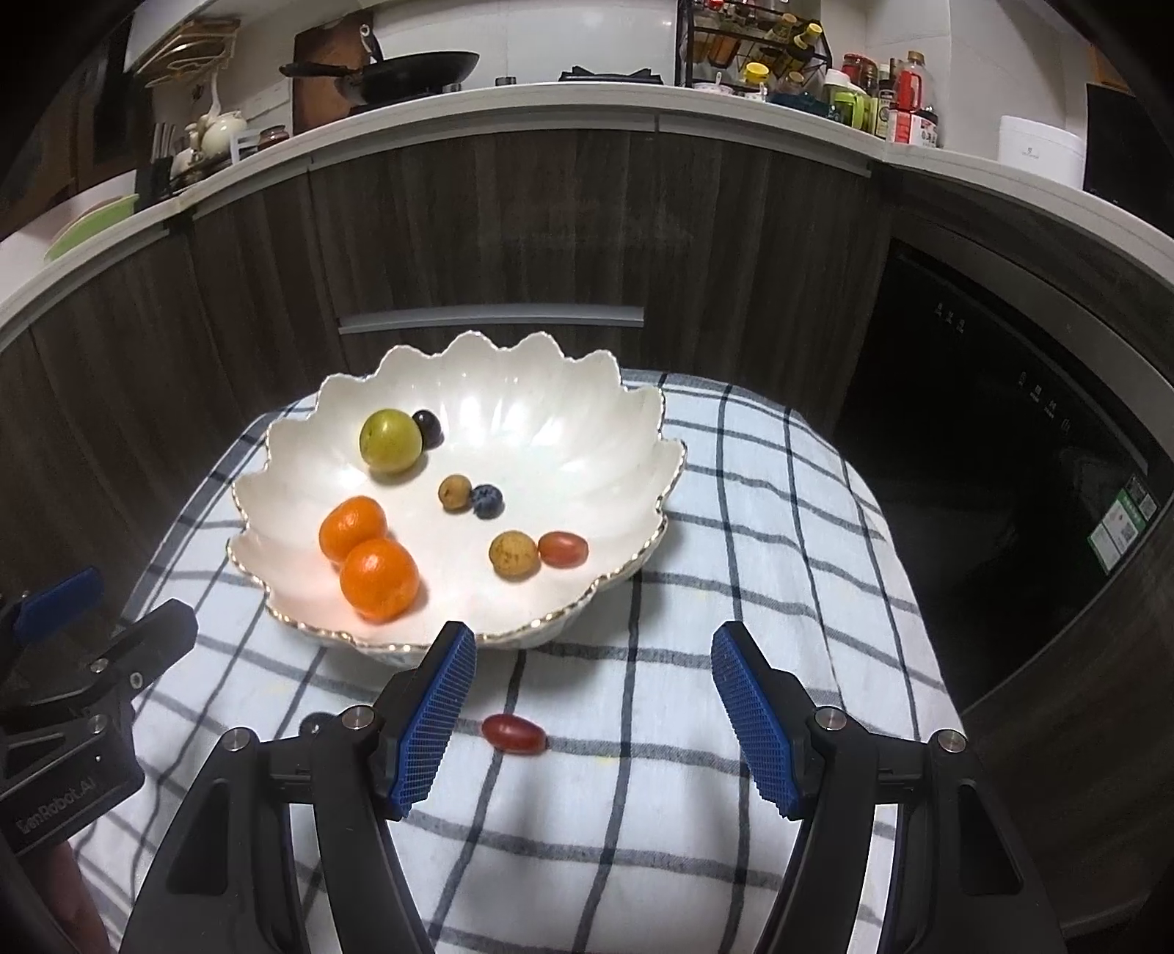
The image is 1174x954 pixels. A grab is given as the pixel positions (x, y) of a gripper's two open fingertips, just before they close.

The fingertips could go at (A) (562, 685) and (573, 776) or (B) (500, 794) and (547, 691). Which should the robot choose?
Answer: B

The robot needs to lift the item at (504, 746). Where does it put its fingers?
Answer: [[513, 773], [519, 701]]

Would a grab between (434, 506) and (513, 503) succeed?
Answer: Yes

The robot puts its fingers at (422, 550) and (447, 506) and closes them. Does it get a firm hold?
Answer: No

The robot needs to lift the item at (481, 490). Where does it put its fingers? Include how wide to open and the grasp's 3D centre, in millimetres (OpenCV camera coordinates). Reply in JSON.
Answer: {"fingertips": [[450, 540], [485, 472]], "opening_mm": 64, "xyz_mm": [-84, -1, 294]}

